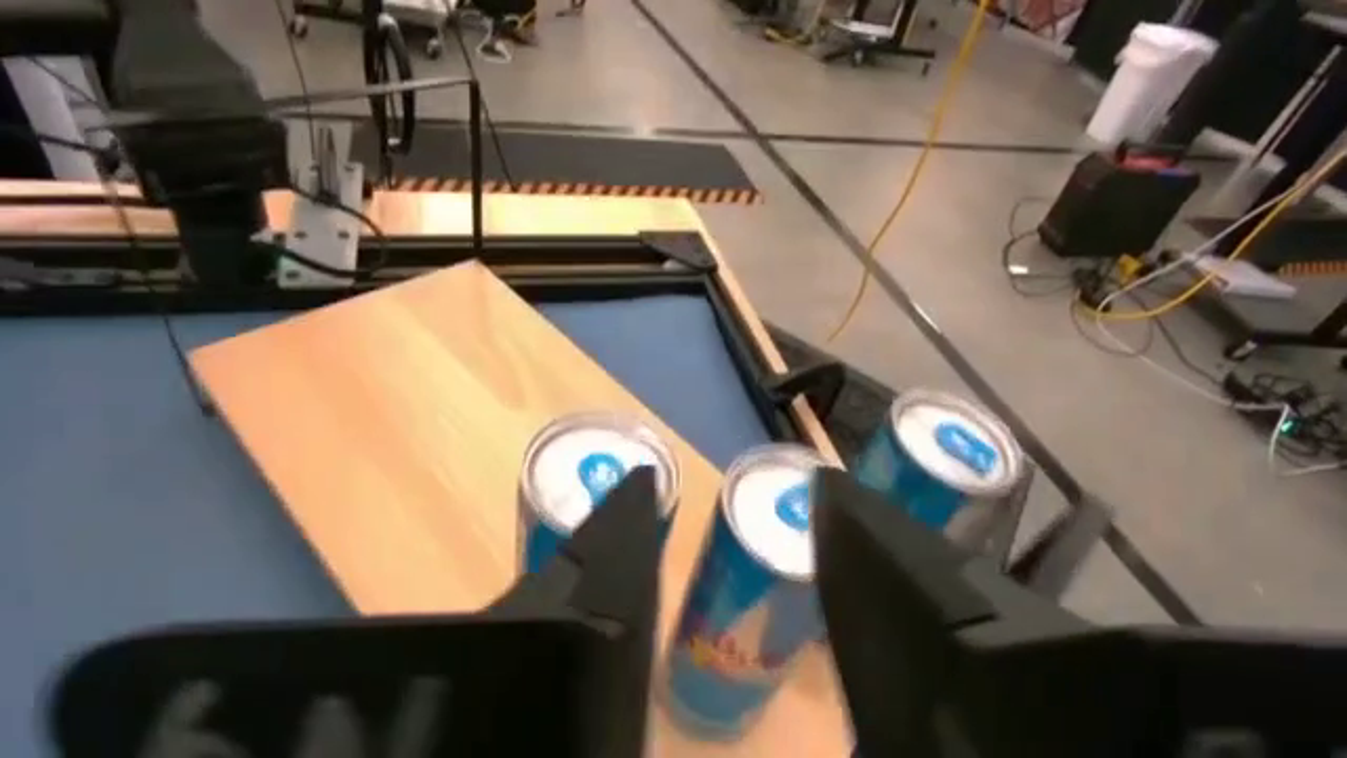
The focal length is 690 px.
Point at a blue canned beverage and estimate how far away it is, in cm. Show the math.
Position in the image: (941, 462)
Endpoints: (886, 423), (1008, 502)
Size in pixels = sqrt((1008 - 886)**2 + (502 - 423)**2) = 145 px
True size ~ 5.3 cm
Depth = focal length * true size / size in pixels = 690 * 5.3 / 145 = 25.2 cm
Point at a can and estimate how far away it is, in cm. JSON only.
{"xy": [592, 445], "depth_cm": 23.4}
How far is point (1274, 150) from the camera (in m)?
3.913
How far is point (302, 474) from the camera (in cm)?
35.0
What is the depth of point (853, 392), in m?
0.569
